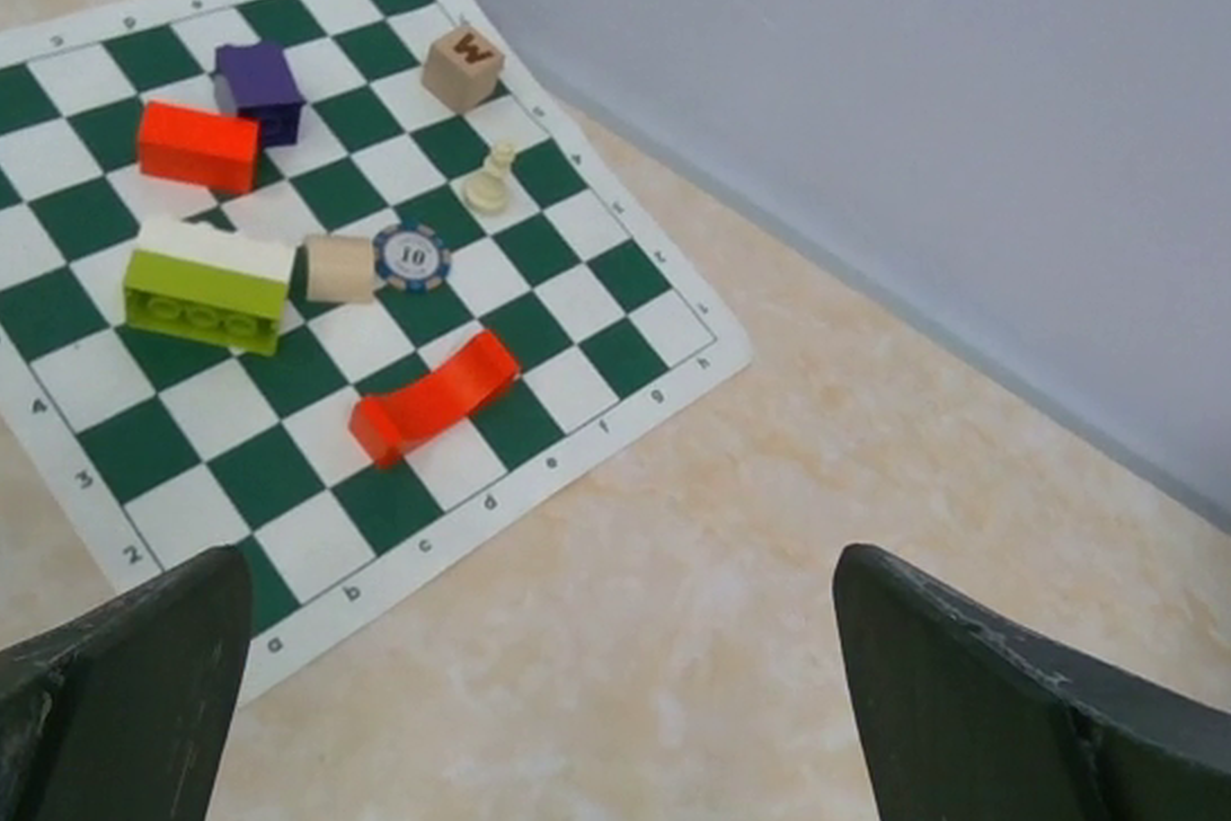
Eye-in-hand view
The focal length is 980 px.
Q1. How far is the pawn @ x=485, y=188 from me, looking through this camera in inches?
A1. About 20.0 in from the camera.

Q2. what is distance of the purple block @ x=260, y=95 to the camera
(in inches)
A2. That's 18.1 in.

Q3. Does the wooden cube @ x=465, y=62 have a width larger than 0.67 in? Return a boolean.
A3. True

